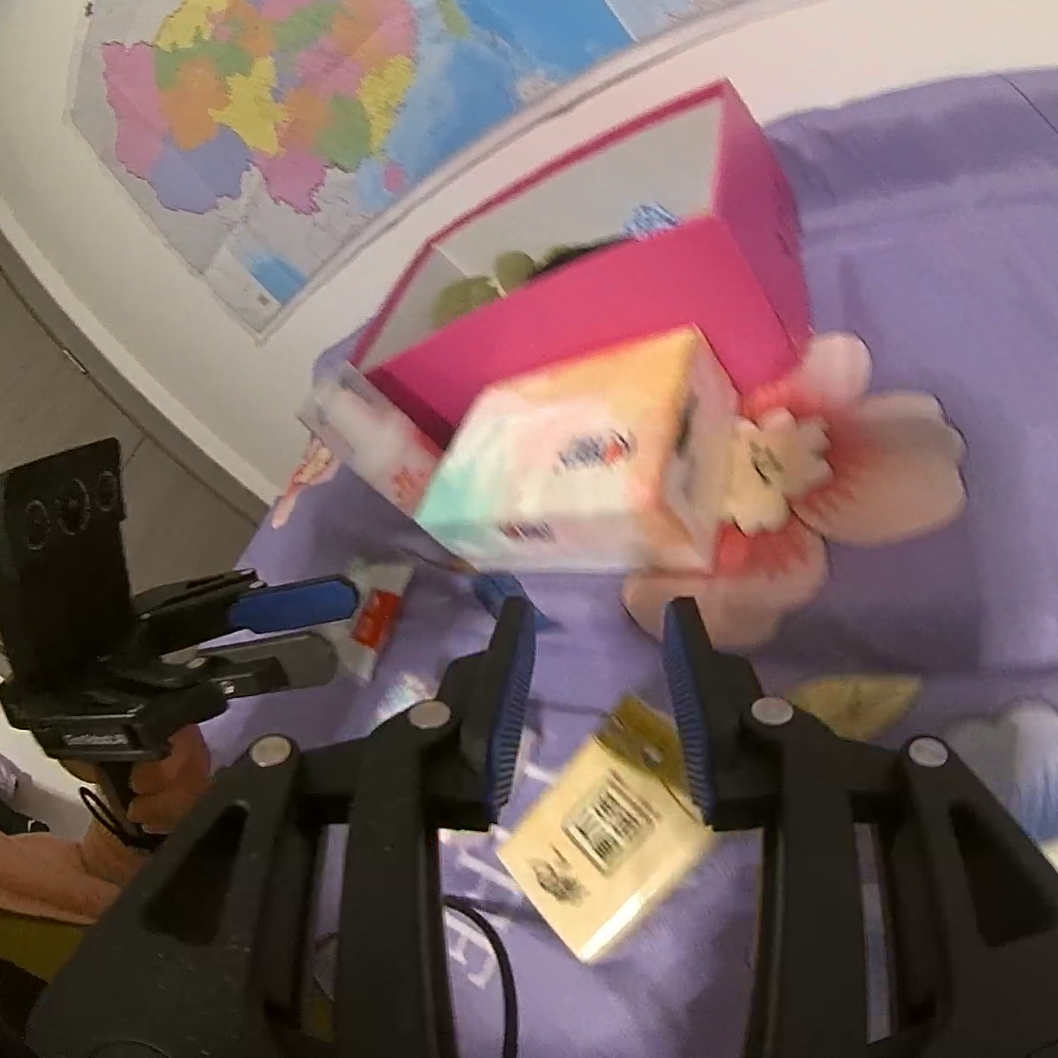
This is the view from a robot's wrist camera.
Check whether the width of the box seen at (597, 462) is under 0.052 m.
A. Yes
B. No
B
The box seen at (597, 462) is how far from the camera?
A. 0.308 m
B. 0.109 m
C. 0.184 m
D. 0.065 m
C
